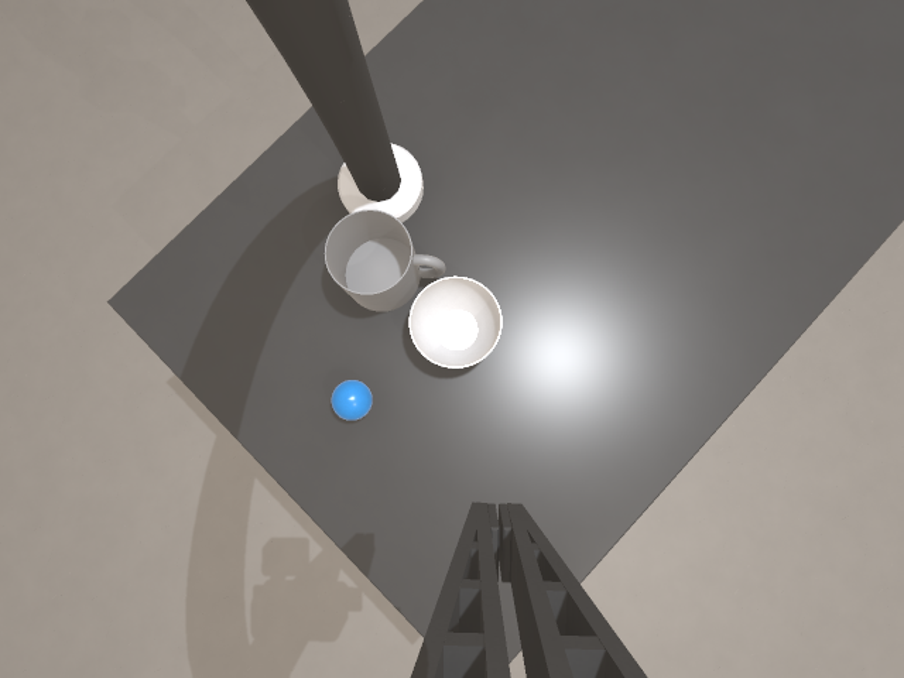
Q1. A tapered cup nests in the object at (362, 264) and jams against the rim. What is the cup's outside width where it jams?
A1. about 0.079 m

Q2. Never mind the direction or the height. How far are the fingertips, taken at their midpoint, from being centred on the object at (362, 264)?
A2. about 0.207 m

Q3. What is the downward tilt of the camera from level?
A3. about 81 deg

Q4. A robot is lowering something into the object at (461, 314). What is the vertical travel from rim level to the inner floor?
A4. about 0.046 m

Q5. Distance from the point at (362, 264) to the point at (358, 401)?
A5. about 0.149 m

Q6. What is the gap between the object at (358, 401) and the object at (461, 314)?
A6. about 0.065 m

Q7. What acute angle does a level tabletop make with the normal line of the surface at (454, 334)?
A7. about 90 deg

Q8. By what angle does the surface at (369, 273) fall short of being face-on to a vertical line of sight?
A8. about 0 deg

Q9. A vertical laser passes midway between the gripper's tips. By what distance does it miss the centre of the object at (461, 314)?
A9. about 0.122 m

